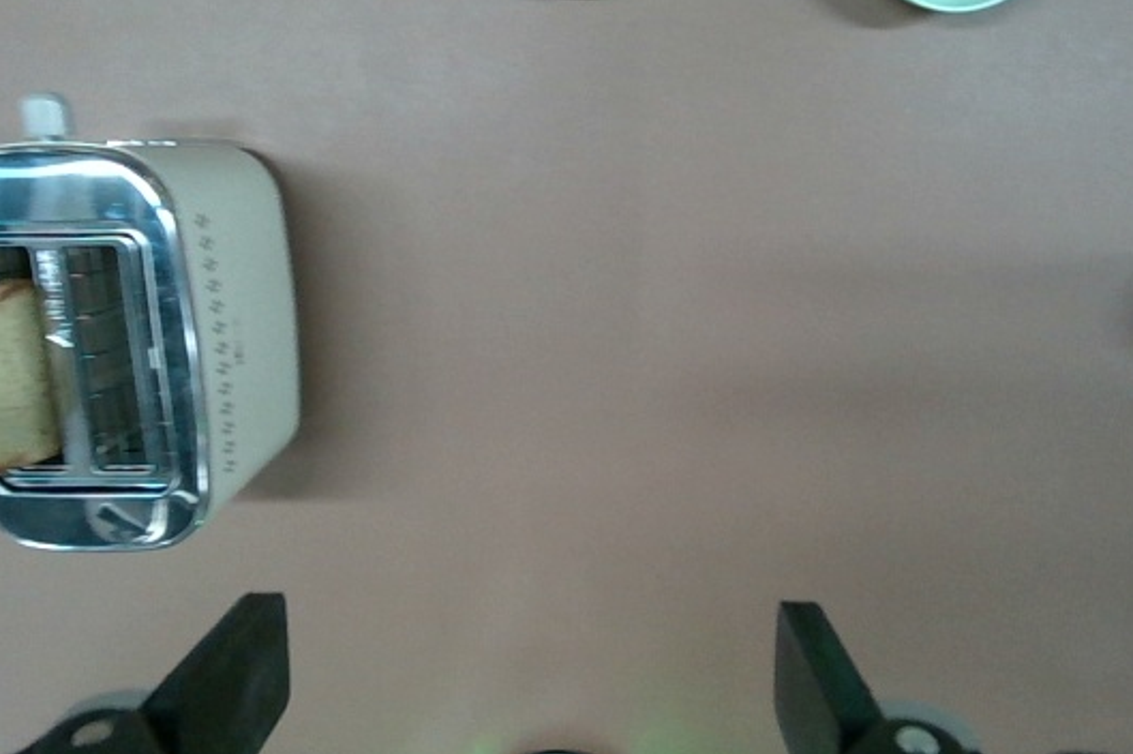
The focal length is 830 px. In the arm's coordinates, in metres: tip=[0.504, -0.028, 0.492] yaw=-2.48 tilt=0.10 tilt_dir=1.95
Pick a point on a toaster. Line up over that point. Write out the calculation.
Toaster: pixel (146, 243)
Where the gripper would land: (588, 297)
Offset right in the picture: about -0.247 m
Offset up in the picture: about 0.063 m
Picture right, in the arm's axes = (cos(yaw), sin(yaw)) = (cos(-2.48), sin(-2.48)) = (-0.789, -0.614)
Picture up, in the arm's axes = (-sin(yaw), cos(yaw)) = (0.614, -0.789)
Move = offset right * picture right + offset up * picture up = -0.247 * (-0.789, -0.614) + 0.063 * (0.614, -0.789) = (0.234, 0.102) m
New position = tip + move = (0.504, -0.028) + (0.234, 0.102) = (0.738, 0.074) m
Distance to move = sqrt(0.234^2 + 0.102^2) = 0.255 m
Already lined up (within 0.02 m)? 0.255 >= 0.02, so no
